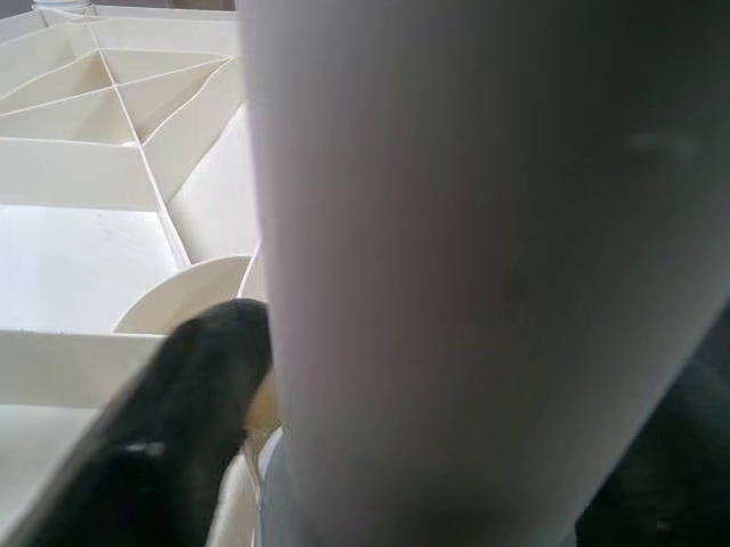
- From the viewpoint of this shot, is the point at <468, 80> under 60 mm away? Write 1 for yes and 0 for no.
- 1
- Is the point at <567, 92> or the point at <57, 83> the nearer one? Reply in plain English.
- Depth-wise, of the point at <567, 92> and the point at <57, 83>, the nearer is the point at <567, 92>.
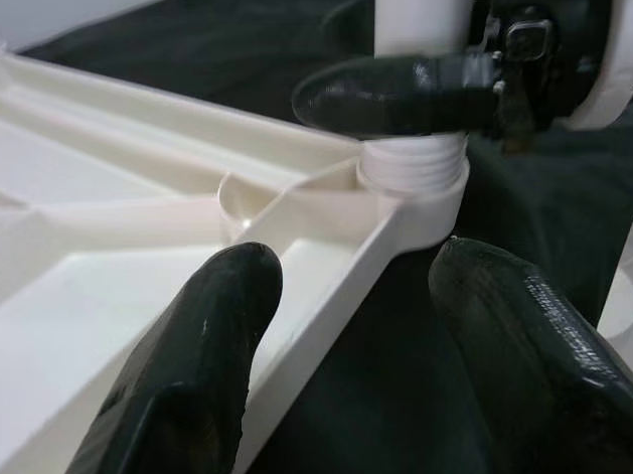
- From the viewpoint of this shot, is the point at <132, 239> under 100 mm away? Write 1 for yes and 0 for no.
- 0
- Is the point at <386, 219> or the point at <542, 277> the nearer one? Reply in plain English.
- Depth-wise, of the point at <386, 219> and the point at <542, 277>, the nearer is the point at <542, 277>.
